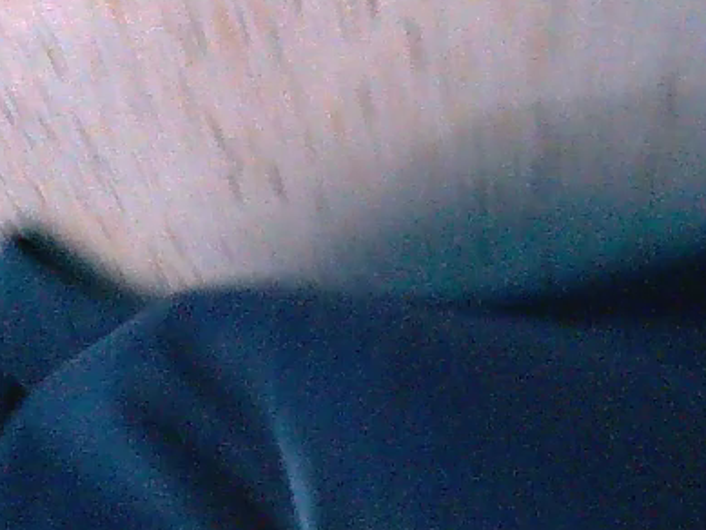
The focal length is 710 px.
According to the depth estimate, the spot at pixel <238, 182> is 4.1 in from the camera.
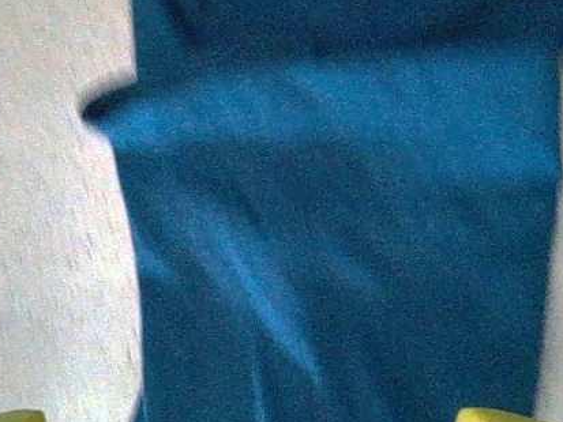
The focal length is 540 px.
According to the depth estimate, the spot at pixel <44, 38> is 15.0 in from the camera.
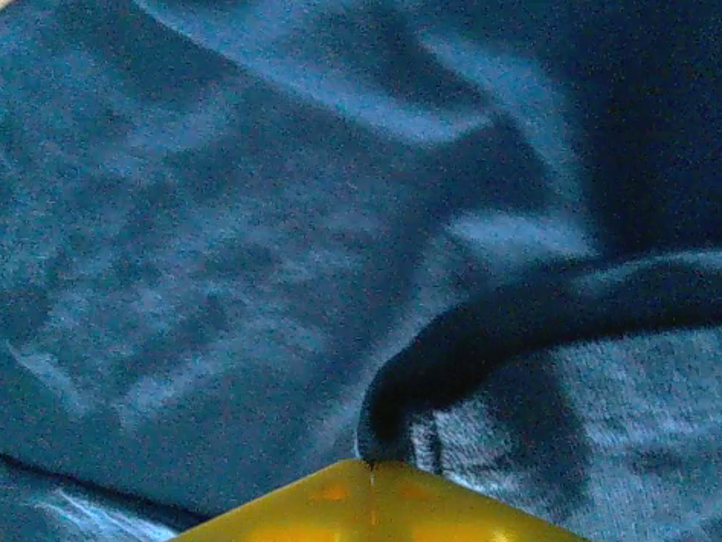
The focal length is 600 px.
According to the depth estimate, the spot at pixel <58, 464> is 12.7 in from the camera.
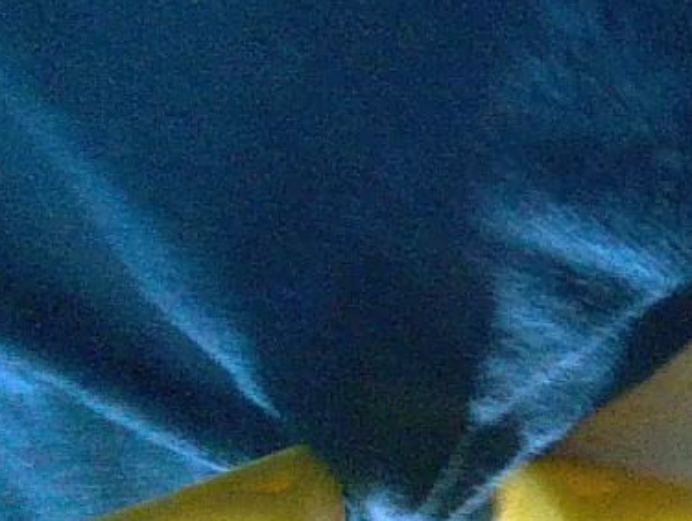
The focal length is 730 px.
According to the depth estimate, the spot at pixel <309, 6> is 2.9 in from the camera.
